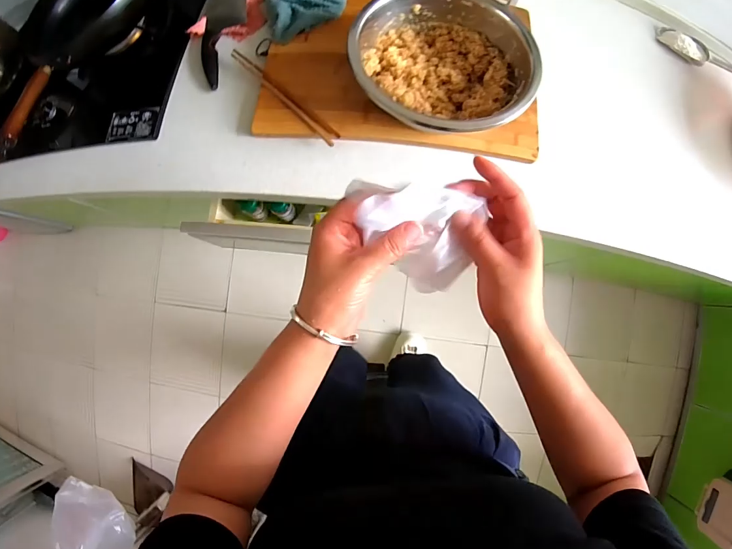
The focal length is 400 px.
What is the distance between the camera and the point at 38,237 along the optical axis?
4.370 feet

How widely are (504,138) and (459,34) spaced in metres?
0.186

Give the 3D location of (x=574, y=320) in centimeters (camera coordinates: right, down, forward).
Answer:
(74.4, 14.9, 129.2)

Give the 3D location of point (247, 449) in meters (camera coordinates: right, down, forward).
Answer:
(-0.099, 0.141, 0.296)

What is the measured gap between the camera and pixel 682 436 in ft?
3.731

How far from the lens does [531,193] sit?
1.838 feet

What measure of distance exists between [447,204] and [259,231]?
0.477 meters

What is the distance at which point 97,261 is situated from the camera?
4.201 feet

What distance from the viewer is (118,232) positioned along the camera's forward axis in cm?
130.4

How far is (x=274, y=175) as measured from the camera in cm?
58.1

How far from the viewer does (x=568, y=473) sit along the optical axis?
31.9cm

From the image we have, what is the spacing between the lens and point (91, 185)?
638 mm

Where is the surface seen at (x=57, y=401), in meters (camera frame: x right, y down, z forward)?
(-1.266, 0.465, 1.214)

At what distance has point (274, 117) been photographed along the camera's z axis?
1.856 feet
